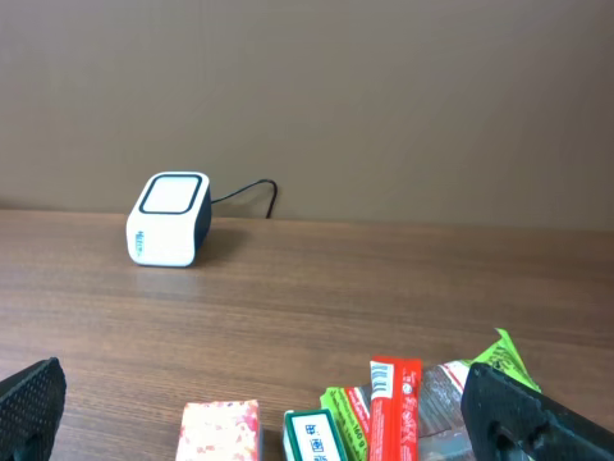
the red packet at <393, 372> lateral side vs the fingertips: right
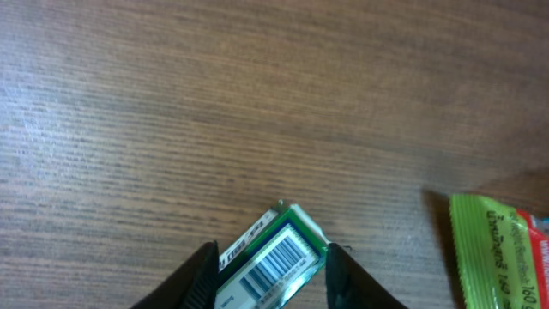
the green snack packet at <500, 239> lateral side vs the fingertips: right
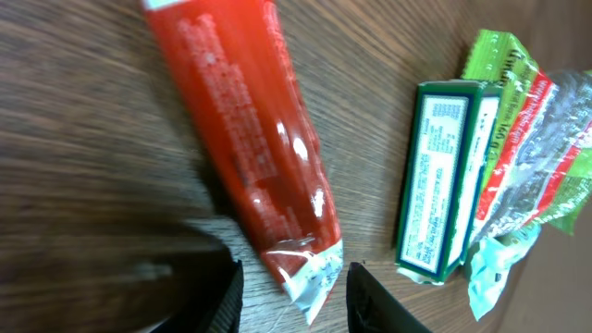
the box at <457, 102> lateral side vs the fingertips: right
